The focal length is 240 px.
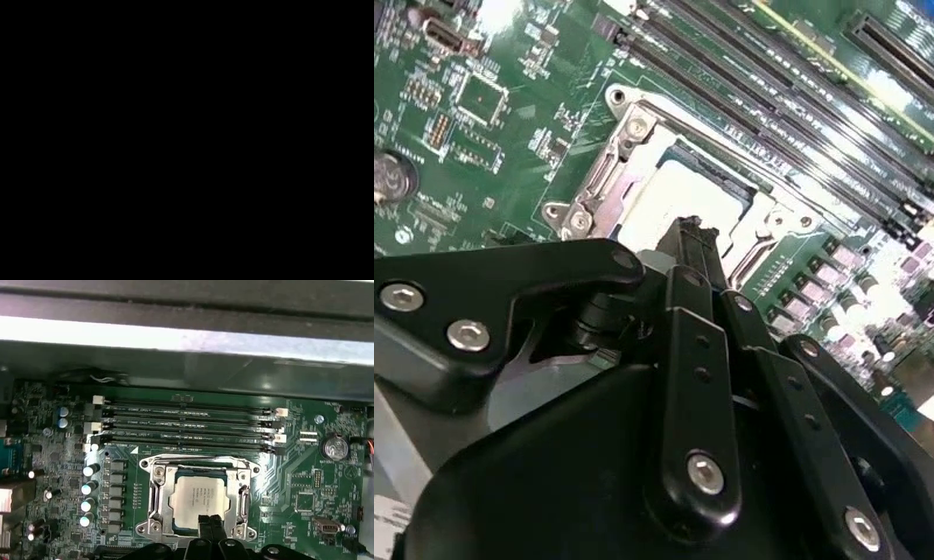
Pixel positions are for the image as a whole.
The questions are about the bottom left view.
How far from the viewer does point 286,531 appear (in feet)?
0.67

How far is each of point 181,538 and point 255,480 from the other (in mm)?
79

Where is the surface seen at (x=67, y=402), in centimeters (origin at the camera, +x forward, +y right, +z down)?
(20.0, -9.9, -1.5)

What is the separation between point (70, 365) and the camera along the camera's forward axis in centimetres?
14.5

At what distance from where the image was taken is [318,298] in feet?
0.17

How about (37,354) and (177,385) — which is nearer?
(37,354)

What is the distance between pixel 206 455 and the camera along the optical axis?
0.20m

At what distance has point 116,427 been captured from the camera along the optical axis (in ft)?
0.65

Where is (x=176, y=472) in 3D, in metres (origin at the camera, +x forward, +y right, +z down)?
(0.196, -0.008, 0.043)

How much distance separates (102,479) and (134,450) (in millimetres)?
37

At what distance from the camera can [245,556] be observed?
9.6cm

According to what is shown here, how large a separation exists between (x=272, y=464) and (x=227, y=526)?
0.07 m

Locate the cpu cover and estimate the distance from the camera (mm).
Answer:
[153,501], 198 mm

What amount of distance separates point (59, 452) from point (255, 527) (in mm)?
178

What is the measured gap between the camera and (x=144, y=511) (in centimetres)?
20.1

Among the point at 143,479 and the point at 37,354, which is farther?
the point at 143,479

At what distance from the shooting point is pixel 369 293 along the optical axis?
0.05 metres

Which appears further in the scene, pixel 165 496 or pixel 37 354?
pixel 165 496
